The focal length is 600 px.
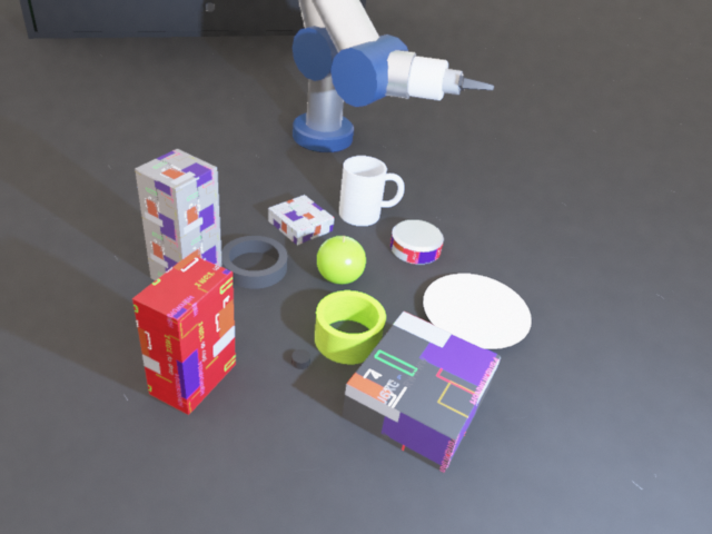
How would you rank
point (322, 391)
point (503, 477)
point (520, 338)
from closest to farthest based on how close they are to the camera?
point (503, 477) < point (322, 391) < point (520, 338)

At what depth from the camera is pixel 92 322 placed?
0.820 m

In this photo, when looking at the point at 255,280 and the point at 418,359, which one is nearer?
the point at 418,359

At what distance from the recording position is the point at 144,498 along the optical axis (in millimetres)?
634

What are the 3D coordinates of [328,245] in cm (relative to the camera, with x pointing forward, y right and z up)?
(90.2, -4.1, 3.2)

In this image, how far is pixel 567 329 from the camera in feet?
2.970

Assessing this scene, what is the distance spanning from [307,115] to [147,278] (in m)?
0.524

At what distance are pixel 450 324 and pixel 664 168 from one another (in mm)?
789

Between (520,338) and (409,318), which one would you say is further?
(520,338)

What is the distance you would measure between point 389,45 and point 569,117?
0.689m

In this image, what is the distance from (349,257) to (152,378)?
12.82 inches

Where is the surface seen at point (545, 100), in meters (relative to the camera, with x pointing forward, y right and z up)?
(1.588, 0.498, 0.437)

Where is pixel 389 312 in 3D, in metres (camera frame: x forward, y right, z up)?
(0.896, 0.050, -0.067)

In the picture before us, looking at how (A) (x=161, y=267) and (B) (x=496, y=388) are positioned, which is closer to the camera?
(B) (x=496, y=388)

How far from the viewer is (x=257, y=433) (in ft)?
2.331

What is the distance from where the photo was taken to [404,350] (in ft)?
2.456

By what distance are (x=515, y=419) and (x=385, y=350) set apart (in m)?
0.189

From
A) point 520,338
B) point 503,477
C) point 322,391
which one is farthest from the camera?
point 520,338

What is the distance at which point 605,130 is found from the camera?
1.479 m

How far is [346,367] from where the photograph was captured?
0.803 meters

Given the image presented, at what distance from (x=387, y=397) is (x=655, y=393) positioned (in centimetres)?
39.7

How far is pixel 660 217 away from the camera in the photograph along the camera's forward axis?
46.69 inches

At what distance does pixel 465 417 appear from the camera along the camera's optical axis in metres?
0.679
